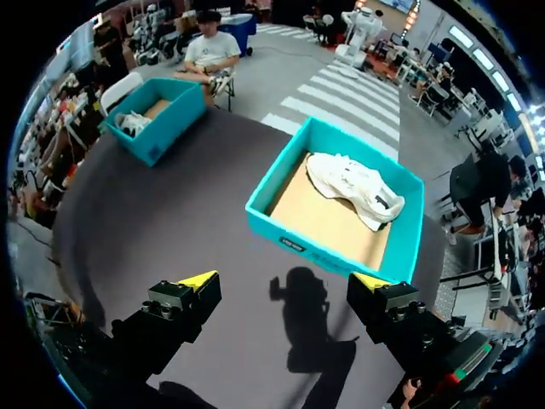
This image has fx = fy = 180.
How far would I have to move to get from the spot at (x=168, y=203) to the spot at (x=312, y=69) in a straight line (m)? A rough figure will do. Straight line: 3.11 m.
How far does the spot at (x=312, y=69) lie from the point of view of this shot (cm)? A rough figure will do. I'd estimate 232 cm.
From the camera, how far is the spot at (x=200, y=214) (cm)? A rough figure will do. It's 44 cm away.
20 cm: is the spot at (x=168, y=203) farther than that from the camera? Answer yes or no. Yes.
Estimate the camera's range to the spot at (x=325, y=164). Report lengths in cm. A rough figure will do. Depth: 44 cm.
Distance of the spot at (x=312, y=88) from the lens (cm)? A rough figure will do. I'd say 203 cm.
